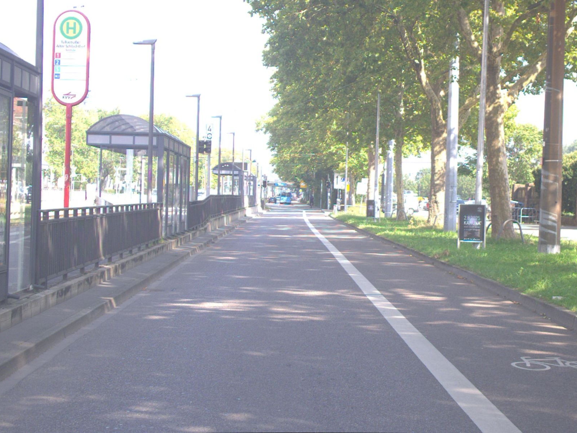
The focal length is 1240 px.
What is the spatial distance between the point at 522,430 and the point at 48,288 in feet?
25.3

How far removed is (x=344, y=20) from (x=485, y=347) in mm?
29445

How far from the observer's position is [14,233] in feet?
41.3

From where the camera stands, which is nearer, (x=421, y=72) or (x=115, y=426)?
(x=115, y=426)

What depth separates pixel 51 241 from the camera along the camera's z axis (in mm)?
14538

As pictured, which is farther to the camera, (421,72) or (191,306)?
(421,72)

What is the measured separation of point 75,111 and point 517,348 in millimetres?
8215

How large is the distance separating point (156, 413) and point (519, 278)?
11.8 meters

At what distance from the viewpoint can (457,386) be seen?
9.75 m

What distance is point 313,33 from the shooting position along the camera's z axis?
119 ft

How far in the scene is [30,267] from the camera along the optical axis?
1371 centimetres

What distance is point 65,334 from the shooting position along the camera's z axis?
12.3m

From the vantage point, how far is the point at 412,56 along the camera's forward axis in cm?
5190

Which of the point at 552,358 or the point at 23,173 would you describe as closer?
the point at 552,358

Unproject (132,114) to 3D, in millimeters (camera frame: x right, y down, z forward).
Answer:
(-3686, -2393, 29277)

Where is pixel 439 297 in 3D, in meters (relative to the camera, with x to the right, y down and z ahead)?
(2.21, 1.19, 18.12)

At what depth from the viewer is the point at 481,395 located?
30.8 ft

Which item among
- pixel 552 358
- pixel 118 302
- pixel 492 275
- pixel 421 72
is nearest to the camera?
pixel 552 358

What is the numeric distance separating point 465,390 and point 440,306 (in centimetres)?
733

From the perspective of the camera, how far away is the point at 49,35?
49.8 feet

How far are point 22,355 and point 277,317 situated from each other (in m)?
5.01

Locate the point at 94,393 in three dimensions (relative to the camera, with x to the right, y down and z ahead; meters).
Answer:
(-1.47, 1.34, 9.42)

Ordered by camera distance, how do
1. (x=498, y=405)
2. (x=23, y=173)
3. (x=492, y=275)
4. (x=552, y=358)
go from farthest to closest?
1. (x=492, y=275)
2. (x=23, y=173)
3. (x=552, y=358)
4. (x=498, y=405)
